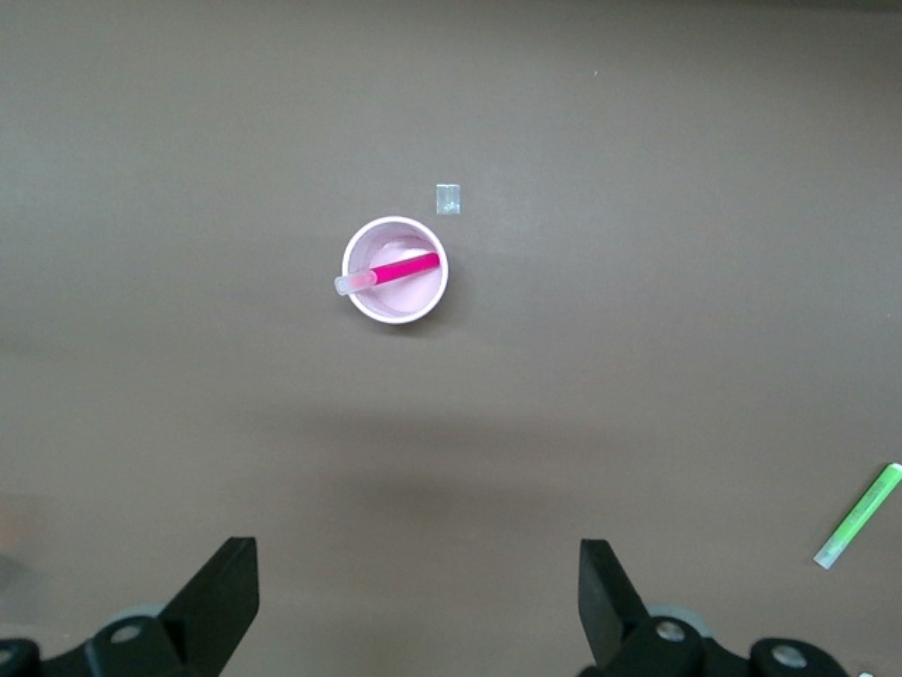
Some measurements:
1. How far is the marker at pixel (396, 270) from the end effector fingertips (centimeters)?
36.0 centimeters.
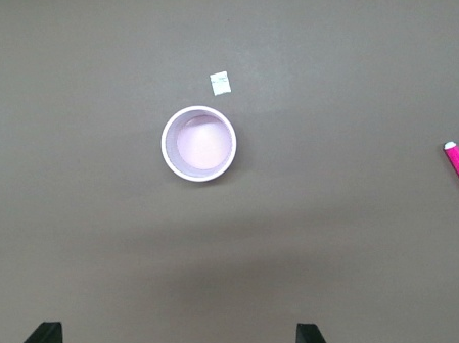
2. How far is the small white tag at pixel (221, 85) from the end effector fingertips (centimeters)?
44.4 centimeters.
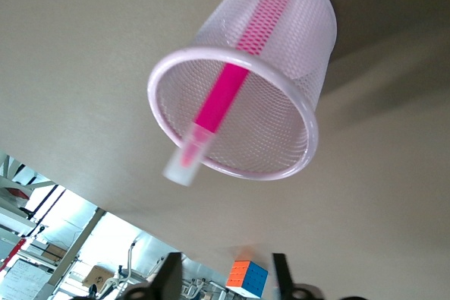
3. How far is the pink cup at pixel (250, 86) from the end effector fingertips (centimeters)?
12.7 centimeters.
